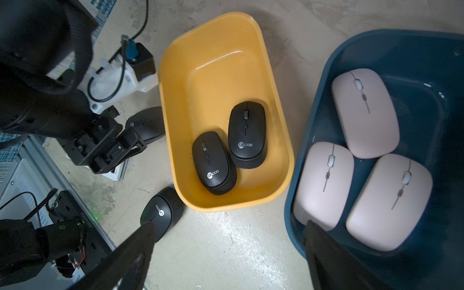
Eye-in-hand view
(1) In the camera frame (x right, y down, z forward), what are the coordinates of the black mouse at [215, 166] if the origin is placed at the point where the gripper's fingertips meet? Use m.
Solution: (-0.022, -0.018, 0.155)
